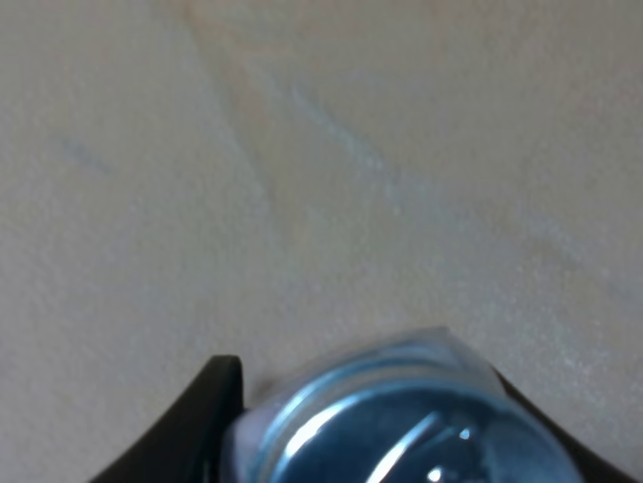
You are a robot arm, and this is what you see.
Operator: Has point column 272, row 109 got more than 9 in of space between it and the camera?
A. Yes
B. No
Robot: B
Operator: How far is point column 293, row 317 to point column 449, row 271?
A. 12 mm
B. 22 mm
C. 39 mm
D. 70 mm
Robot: C
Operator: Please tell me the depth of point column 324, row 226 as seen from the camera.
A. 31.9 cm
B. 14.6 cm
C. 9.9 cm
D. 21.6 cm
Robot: B
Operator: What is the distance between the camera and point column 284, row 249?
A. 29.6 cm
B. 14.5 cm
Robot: B
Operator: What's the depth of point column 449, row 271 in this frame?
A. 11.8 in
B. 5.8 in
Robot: B
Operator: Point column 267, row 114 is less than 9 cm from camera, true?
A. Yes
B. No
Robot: B
